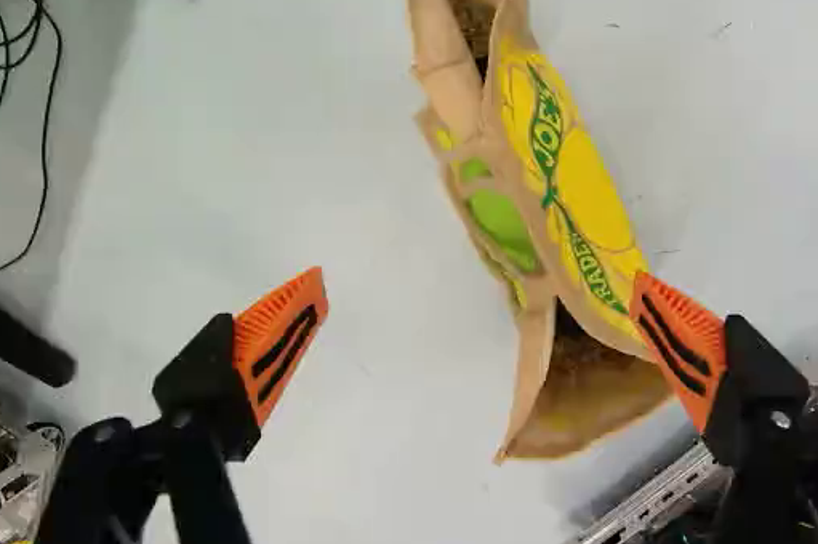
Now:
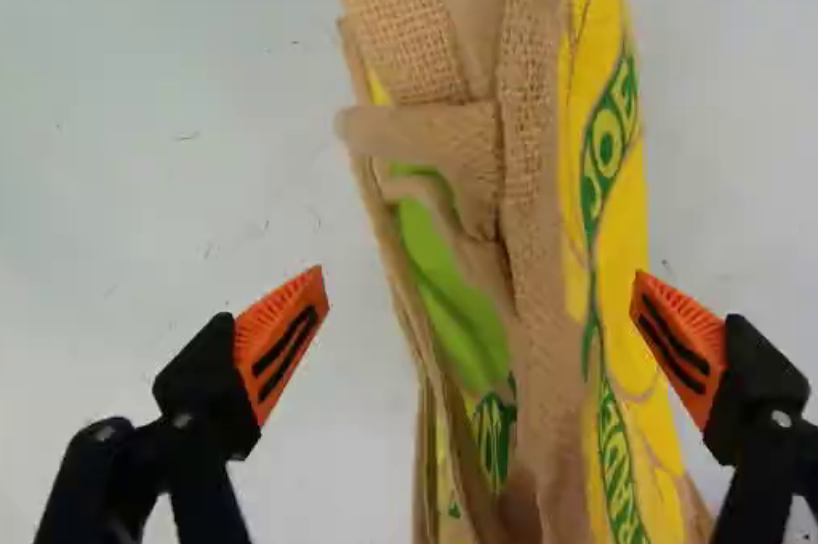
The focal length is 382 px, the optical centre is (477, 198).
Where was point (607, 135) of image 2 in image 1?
[544, 132]
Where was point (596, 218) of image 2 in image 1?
[551, 166]
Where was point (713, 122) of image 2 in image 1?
[638, 105]
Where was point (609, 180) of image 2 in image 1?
[554, 149]
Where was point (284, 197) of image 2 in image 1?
[407, 219]
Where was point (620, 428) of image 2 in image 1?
[592, 255]
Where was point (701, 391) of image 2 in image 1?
on the gripper
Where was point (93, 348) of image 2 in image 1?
[316, 341]
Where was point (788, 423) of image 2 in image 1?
on the gripper
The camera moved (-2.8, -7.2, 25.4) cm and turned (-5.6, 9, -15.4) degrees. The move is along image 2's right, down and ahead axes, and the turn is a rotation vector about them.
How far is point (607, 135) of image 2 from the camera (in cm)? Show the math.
In image 1: (544, 132)
Lens distortion: small
With the camera's turn undone = (544, 132) rotated by (5.6, -9, 15.4) degrees = (505, 107)
Parallax in x = 505 - 607 = -102 px
Pixels from centre = 505 - 477 = 28 px
Depth = (focal length * move right - pixels from centre * move ahead) / parallax = (382 * (-2.8) - 28 * 25.4) / (-102) = (-1069.6 - 711.2) / (-102) = -1780.8 / (-102) = 17.5 cm
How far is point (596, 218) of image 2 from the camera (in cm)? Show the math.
In image 1: (551, 166)
Lens distortion: small
With the camera's turn undone = (551, 166) rotated by (5.6, -9, 15.4) degrees = (502, 142)
Parallax in x = 502 - 596 = -94 px
Pixels from centre = 502 - 477 = 25 px
Depth = (focal length * move right - pixels from centre * move ahead) / parallax = (382 * (-2.8) - 25 * 25.4) / (-94) = (-1069.6 - 635) / (-94) = -1704.6 / (-94) = 18.1 cm
